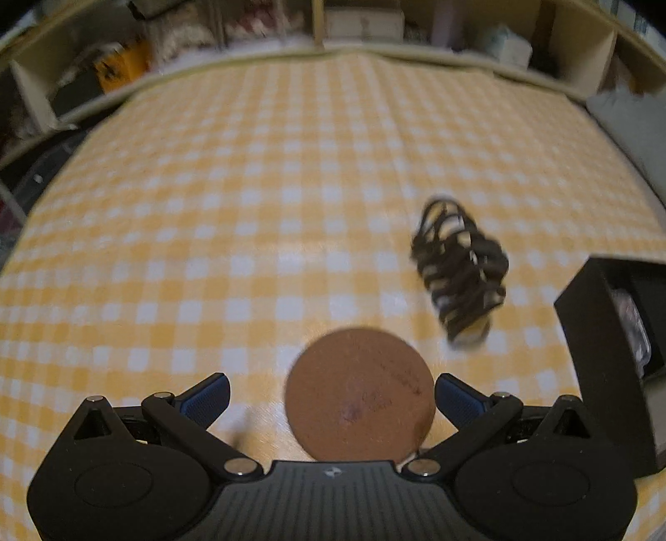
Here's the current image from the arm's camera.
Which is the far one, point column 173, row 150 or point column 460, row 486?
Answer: Point column 173, row 150.
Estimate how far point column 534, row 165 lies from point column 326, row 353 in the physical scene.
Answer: 36.2 cm.
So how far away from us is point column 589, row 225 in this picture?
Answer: 27.0 cm.
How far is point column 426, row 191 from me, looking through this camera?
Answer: 28.4 cm.
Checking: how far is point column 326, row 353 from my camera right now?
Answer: 20.0 cm.
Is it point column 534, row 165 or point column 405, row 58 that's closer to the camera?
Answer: Point column 534, row 165.
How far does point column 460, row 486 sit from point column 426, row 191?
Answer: 28.4 cm.
